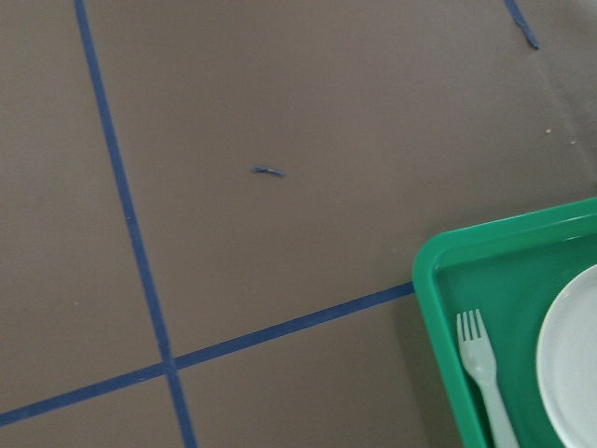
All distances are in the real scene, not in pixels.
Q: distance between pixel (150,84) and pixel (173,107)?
About 35 millimeters
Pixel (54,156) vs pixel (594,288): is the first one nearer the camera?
Nope
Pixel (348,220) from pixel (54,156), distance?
About 279 millimeters
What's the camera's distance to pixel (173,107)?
About 409 millimeters
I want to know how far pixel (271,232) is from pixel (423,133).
About 164 millimeters
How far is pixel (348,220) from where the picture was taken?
About 377 millimeters
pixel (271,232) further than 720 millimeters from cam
Nope
